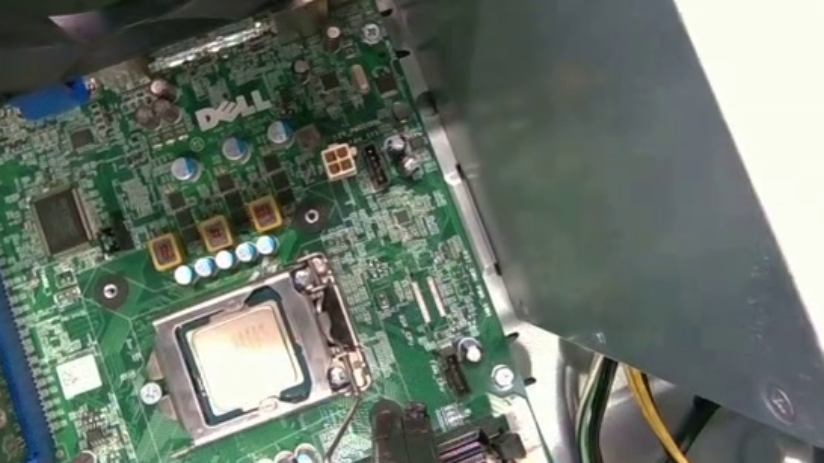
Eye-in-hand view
Prompt: Looking at this image, is the chip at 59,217 too wide for a gripper whose fingers open to 30 millimetres?
Response: No.

Prompt: If the chip at 59,217 marks the destination, how far should the green motherboard at 224,165 travel left/right, up/down and forward/back as the camera sees it? (Unit: mm)
Response: 57 left, then 19 down, then 7 back

